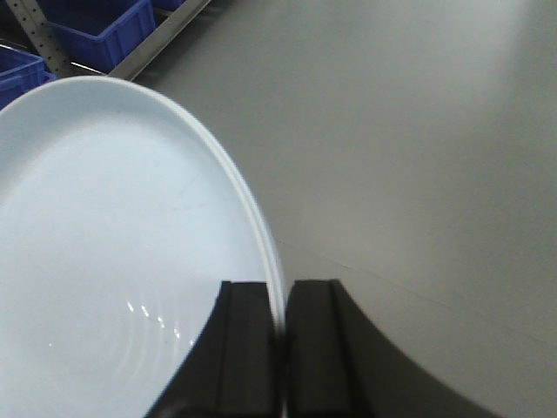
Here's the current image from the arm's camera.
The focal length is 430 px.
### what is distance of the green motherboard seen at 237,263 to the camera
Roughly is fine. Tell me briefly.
I can't find the green motherboard in this picture.

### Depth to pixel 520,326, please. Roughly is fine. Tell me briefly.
Relative to the camera, pixel 520,326 sits at a depth of 104 centimetres.

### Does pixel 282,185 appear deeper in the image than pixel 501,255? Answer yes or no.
yes

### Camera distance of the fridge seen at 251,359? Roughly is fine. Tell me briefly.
I don't see a fridge.

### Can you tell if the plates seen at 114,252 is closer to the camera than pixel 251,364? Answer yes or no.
no

